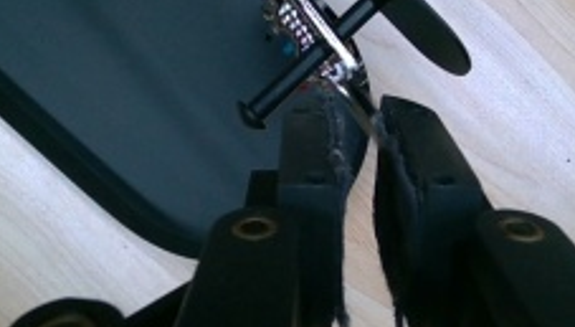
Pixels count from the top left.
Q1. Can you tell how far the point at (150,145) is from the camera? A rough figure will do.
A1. 12 inches.

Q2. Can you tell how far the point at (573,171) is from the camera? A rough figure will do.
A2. 13 inches.

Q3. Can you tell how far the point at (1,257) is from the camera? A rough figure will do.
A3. 13 inches.

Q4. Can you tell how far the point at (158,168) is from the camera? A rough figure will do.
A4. 12 inches.

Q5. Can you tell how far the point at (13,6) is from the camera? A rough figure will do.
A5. 12 inches.

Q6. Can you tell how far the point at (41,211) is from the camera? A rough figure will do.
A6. 12 inches.

